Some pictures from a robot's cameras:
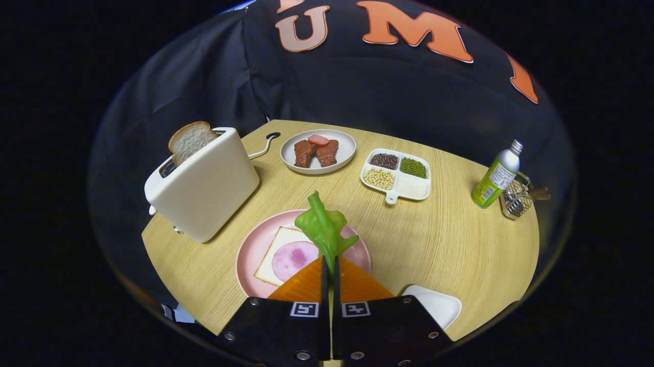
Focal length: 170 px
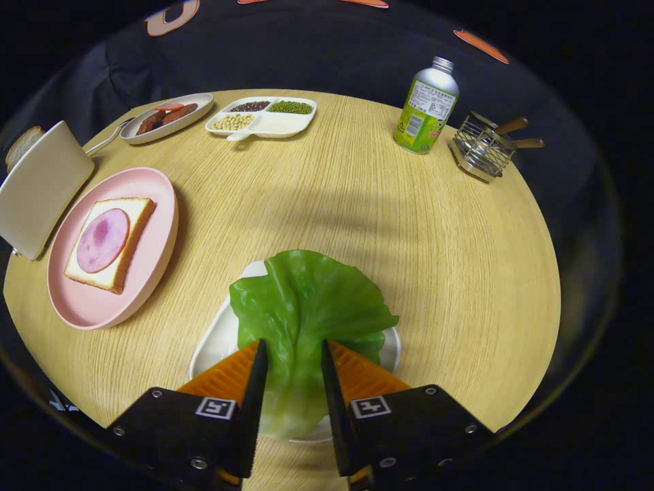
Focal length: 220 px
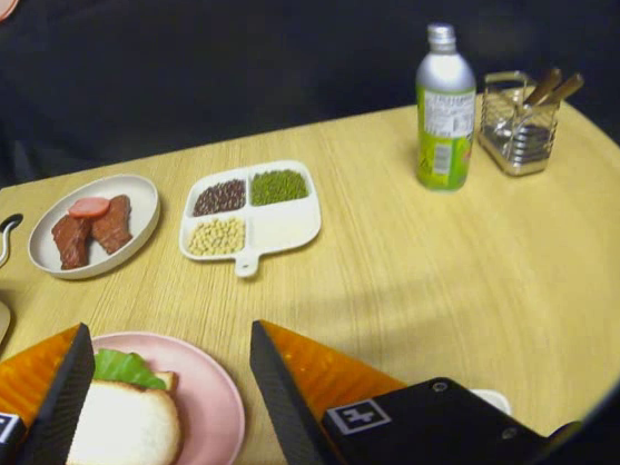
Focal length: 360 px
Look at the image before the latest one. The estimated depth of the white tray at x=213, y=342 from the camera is 14.4 cm.
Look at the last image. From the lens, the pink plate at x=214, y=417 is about 23.7 cm away.
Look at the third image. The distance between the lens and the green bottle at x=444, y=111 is 32.4 cm.
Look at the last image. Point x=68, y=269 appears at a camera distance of 36.4 cm.
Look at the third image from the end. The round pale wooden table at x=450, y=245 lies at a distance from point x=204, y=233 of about 46.6 cm.
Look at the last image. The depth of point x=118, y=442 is 19.9 cm.
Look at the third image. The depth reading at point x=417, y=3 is 48.8 cm.
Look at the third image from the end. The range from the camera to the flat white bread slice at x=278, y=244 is 24.0 cm.
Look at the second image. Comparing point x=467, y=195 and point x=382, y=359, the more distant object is point x=467, y=195.
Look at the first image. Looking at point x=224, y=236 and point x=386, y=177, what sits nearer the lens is point x=224, y=236.
